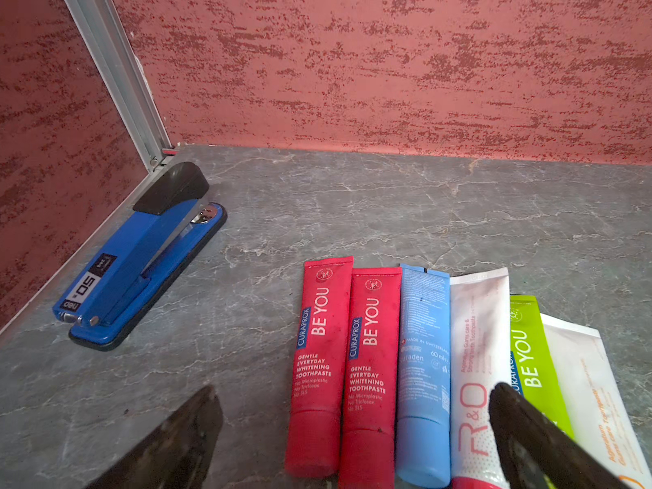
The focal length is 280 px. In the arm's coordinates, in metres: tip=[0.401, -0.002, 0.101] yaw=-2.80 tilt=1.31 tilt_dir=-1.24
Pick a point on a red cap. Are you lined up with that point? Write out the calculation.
Red cap: at (314, 426)
Spot straight below the gripper: (348, 450)
Offset right in the image ≈ -0.018 m
Offset up in the image ≈ 0.010 m
Image right, in the arm's axes = (cos(yaw), sin(yaw)) = (cos(-2.80), sin(-2.80)) = (-0.942, -0.335)
Image up, in the arm's axes = (-sin(yaw), cos(yaw)) = (0.335, -0.942)
Move = offset right × image right + offset up × image up = -0.018 × (-0.942, -0.335) + 0.010 × (0.335, -0.942) = (0.020, -0.003) m
Goal = tip + move = (0.401, -0.002) + (0.020, -0.003) = (0.421, -0.005) m
Length of the move = √(0.020² + (-0.003)²) = 0.02022 m
Lined up (within 0.02 m)? 0.02022 ≥ 0.02, so no
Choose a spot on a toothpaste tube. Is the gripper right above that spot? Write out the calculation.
Toothpaste tube: at (322, 333)
Spot straight below the gripper: (348, 450)
Offset right in the image ≈ -0.018 m
Offset up in the image ≈ 0.066 m
Image right, in the arm's axes = (cos(yaw), sin(yaw)) = (cos(-2.80), sin(-2.80)) = (-0.942, -0.335)
Image up, in the arm's axes = (-sin(yaw), cos(yaw)) = (0.335, -0.942)
Move = offset right × image right + offset up × image up = -0.018 × (-0.942, -0.335) + 0.066 × (0.335, -0.942) = (0.039, -0.056) m
Goal = tip + move = (0.401, -0.002) + (0.039, -0.056) = (0.440, -0.058) m
Length of the move = √(0.039² + (-0.056)²) = 0.068 m
Lined up (within 0.02 m)? 0.068 ≥ 0.02, so no
